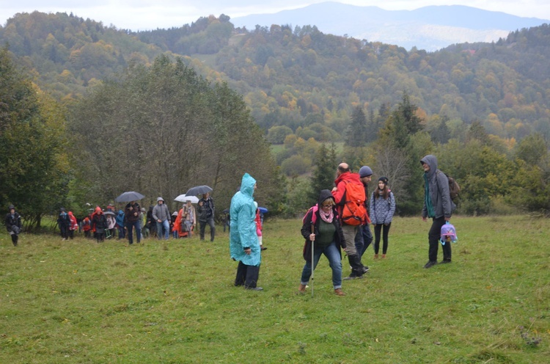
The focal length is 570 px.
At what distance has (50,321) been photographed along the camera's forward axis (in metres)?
9.14

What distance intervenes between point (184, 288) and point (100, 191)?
31.9 metres

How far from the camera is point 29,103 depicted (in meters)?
36.0

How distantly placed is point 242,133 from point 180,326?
3924 centimetres

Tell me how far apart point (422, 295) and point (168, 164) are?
98.5 ft

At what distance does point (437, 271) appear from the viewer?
11039mm

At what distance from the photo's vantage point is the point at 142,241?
2217 cm

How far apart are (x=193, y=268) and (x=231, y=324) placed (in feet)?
17.3

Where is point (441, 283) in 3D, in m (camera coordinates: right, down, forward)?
(2.89, 1.76, 9.97)

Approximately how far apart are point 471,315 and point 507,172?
58.1 metres

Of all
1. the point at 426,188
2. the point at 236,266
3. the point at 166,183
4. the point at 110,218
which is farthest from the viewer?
the point at 166,183

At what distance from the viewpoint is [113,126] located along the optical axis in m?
41.2

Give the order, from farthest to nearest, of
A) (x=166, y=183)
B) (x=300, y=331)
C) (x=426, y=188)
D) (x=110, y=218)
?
1. (x=166, y=183)
2. (x=110, y=218)
3. (x=426, y=188)
4. (x=300, y=331)

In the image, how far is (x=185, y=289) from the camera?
11.1 metres

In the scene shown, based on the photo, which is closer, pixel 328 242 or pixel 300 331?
pixel 300 331

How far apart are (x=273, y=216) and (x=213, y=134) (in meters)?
12.1

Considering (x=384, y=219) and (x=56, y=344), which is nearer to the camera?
(x=56, y=344)

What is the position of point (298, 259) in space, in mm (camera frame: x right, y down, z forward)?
(587, 1965, 14570)

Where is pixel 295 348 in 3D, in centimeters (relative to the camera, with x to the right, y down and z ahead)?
(25, 207, 711)

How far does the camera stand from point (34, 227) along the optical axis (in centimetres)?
3709

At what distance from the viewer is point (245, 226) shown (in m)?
10.4

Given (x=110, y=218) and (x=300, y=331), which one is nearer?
(x=300, y=331)

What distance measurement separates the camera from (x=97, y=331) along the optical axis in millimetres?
8578
